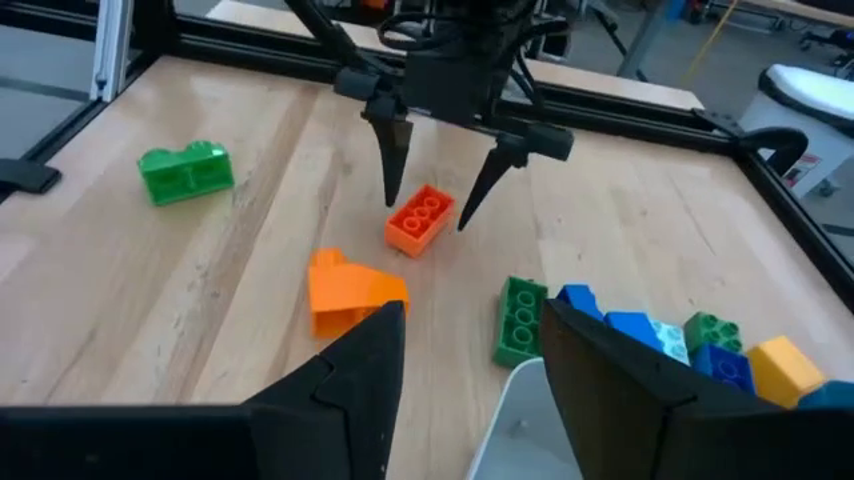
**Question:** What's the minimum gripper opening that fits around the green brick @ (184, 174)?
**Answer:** 3.7 centimetres.

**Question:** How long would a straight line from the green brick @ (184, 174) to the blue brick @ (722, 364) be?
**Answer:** 42.7 centimetres.

